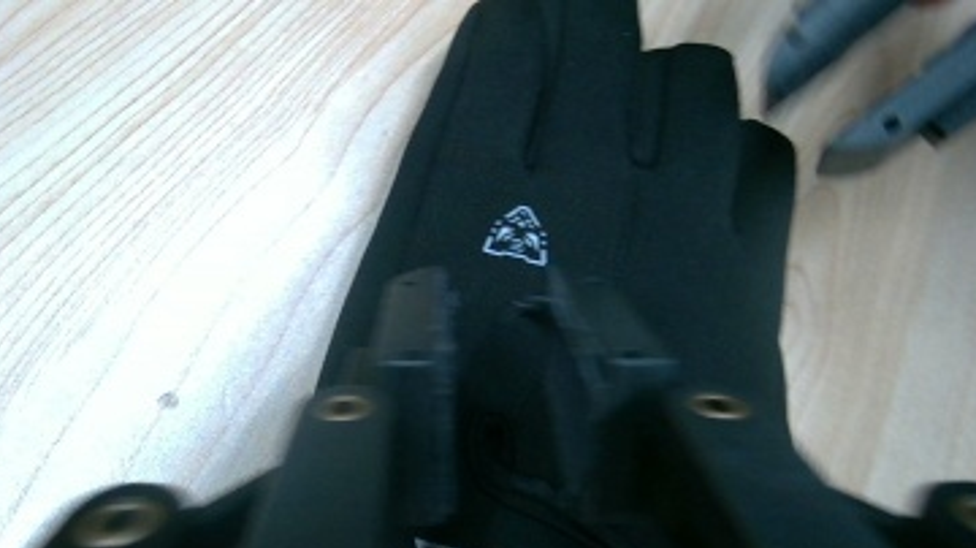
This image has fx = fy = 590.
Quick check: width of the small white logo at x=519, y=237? 12 millimetres
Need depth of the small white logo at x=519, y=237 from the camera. 134 millimetres
